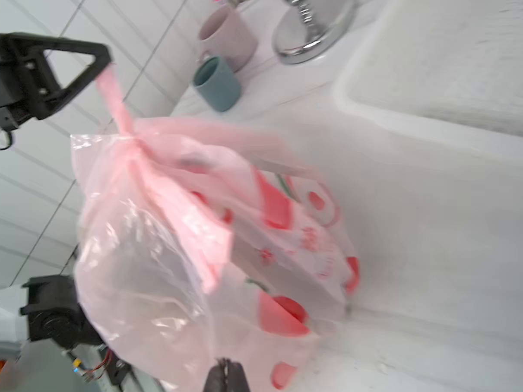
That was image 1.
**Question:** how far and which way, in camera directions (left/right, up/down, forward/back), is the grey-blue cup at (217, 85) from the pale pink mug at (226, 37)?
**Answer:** Left by 0.017 meters, down by 0.101 meters and back by 0.028 meters.

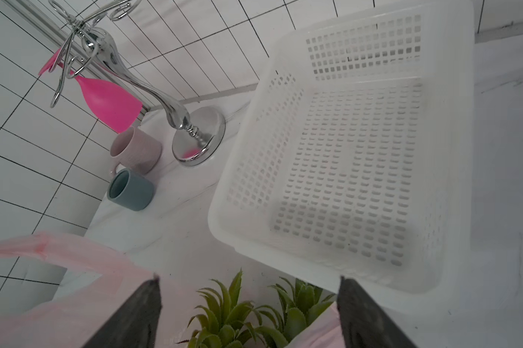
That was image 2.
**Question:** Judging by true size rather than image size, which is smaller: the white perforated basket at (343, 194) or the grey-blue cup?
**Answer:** The grey-blue cup.

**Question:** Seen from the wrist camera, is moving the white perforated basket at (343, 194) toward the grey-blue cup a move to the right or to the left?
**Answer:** Left.

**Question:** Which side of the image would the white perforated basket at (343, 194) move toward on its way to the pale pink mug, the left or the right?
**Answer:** Left.

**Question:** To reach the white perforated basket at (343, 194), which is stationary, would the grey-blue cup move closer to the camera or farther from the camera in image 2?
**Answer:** Closer.

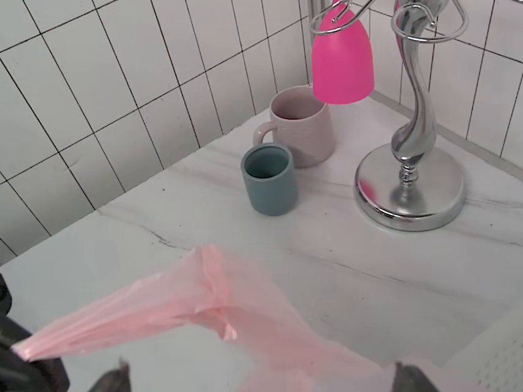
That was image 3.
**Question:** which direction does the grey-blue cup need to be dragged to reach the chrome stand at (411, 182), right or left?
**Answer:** Right.

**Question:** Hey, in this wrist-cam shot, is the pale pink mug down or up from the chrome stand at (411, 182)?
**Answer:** Up.

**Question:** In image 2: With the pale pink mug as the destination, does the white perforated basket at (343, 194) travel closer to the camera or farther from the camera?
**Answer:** Farther.

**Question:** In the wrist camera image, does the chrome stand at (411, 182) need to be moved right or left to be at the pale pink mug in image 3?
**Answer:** Left.

